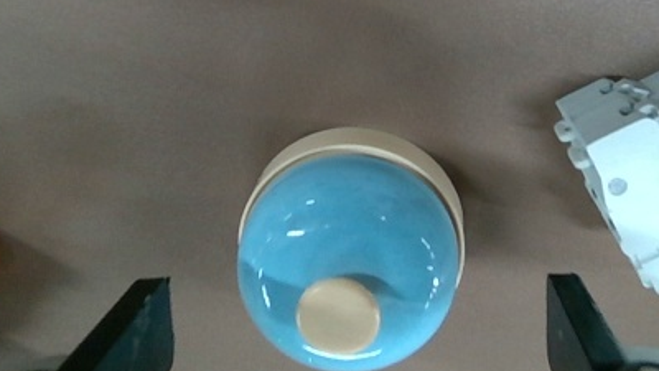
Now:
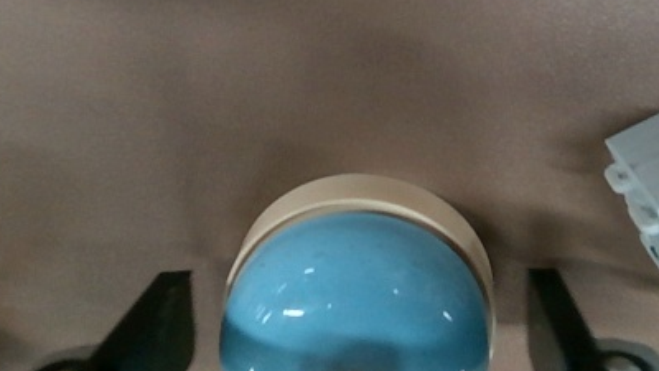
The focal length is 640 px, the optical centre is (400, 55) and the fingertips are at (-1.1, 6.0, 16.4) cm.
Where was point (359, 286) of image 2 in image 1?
[350, 211]
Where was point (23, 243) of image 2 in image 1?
[72, 184]
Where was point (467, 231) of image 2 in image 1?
[440, 174]
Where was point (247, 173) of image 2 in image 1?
[260, 126]
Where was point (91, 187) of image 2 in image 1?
[130, 136]
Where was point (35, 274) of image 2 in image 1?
[80, 211]
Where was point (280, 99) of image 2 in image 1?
[288, 64]
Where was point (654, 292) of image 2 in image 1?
[597, 230]
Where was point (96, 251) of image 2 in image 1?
[133, 191]
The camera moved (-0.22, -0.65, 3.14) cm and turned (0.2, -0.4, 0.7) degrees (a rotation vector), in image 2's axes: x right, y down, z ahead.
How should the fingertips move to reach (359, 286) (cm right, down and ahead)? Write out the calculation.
Same point in image 1: (350, 211)
Lens distortion: small
Without the rotation = (350, 211) rotated by (-0.2, 0.4, -0.7) degrees = (356, 214)
Shift in y = 214 - 286 = -72 px
Pixels from centre = 214 - 55 = 159 px
Depth = (focal length * move down - pixels from centre * move ahead) / shift = (640 * (-0.65) - 159 * 3.14) / (-72) = (-416 - 499.26) / (-72) = -915.26 / (-72) = 12.7 cm
Right of the camera = (x - centre x) * depth / focal length = (359 - 400) * 12.7 / 640 = -0.8 cm
Down from the camera = (y - centre y) * depth / focal length = (286 - 55) * 12.7 / 640 = 4.6 cm
From the fingertips = (right, down, depth) - fingertips = (-0.8, 4.6, 12.7) - (-1.1, 6.0, 16.4) = (0.3, -1.4, -3.7) cm
If I closed now, would that point be between the fingertips? maybe
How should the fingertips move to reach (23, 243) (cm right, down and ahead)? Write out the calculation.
Same point in image 1: (72, 184)
Lens distortion: small
Without the rotation = (72, 184) rotated by (-0.2, 0.4, -0.7) degrees = (79, 190)
Shift in x = 79 - 23 = 56 px
Pixels from centre = 79 - 400 = -321 px
Depth = (focal length * move right - pixels from centre * move ahead) / shift = (640 * (-0.22) - (-321) * 3.14) / 56 = (-140.8 - (-1007.94)) / 56 = 867.14 / 56 = 15.5 cm
Right of the camera = (x - centre x) * depth / focal length = (23 - 400) * 15.5 / 640 = -9.1 cm
Down from the camera = (y - centre y) * depth / focal length = (243 - 55) * 15.5 / 640 = 4.6 cm
From the fingertips = (right, down, depth) - fingertips = (-9.1, 4.6, 15.5) - (-1.1, 6.0, 16.4) = (-8.0, -1.4, -0.9) cm
If I closed now, would that point be between the fingertips? no
